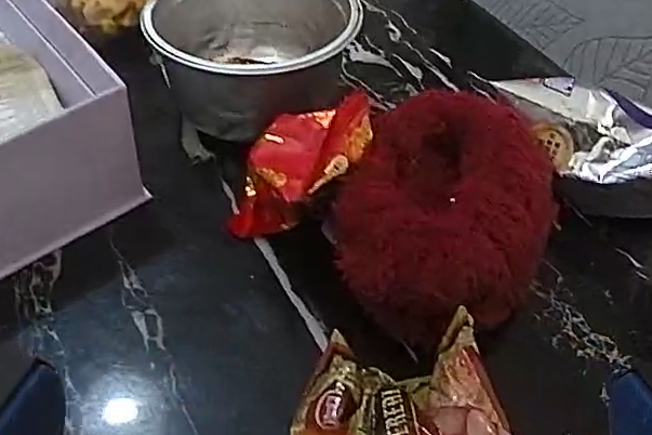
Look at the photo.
If the pale packet near <10, 78> and the red foil packet near <302, 159> traded places in a tray, with the pale packet near <10, 78> moving to where the red foil packet near <302, 159> is, which way in the image would the pale packet near <10, 78> move, left or right? Answer: right
Trimming the picture from its right side, which would disappear sooner: the pale packet near <10, 78> or the red foil packet near <302, 159>? Answer: the red foil packet
If a horizontal line sweeps down the photo from its top edge, which would it touch first, the pale packet near <10, 78> or the red foil packet near <302, 159>? Answer: the pale packet
